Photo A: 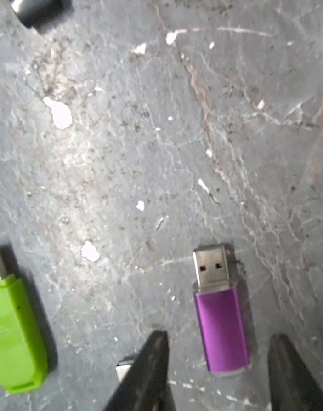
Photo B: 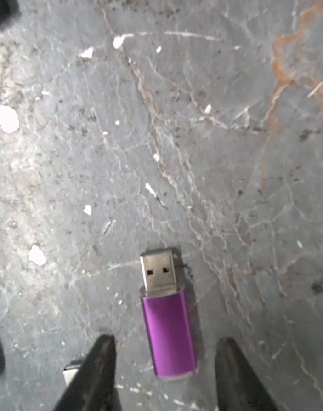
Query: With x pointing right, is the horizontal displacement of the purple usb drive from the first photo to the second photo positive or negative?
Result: negative
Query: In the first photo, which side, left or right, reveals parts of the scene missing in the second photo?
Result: left
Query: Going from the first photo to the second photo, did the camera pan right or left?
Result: right
